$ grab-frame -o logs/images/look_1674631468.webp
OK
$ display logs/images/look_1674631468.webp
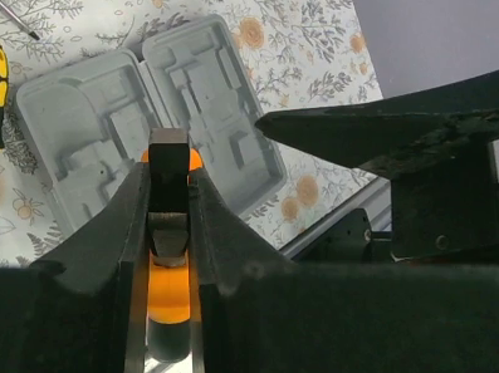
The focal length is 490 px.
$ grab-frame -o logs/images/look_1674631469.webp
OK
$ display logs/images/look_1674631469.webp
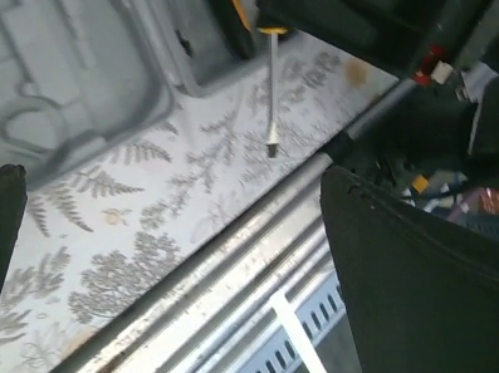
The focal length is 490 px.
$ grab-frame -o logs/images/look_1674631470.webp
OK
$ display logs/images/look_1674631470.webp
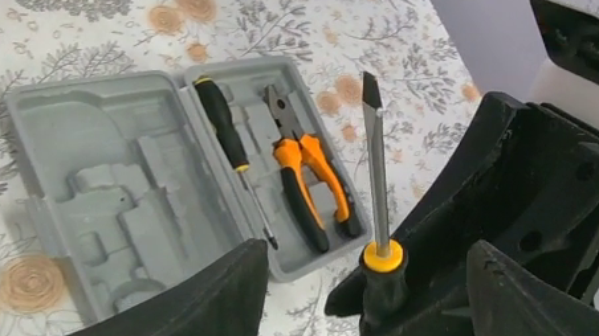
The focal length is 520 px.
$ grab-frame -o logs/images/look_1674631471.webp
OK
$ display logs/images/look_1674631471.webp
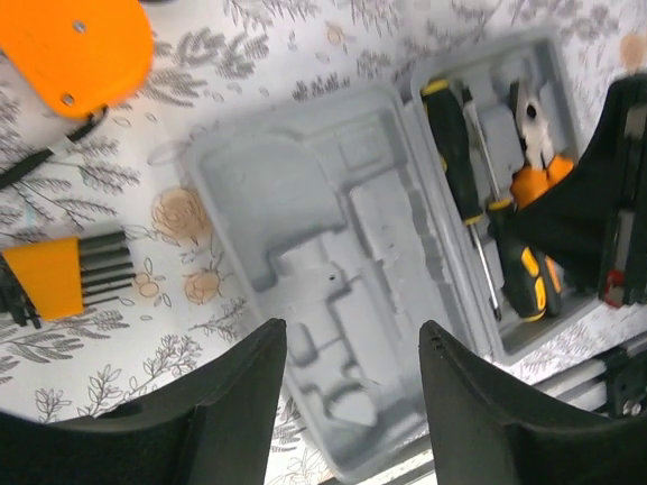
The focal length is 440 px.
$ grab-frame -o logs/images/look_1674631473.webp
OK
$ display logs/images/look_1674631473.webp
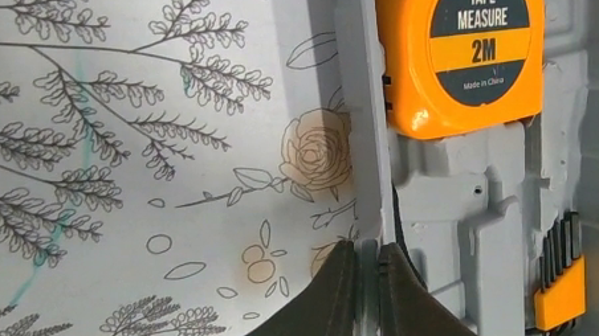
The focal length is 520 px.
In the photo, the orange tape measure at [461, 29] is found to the right of the gripper.
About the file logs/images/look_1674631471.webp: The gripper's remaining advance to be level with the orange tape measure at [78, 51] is 108 mm.
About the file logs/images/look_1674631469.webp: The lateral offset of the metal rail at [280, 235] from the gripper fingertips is 82 mm right.
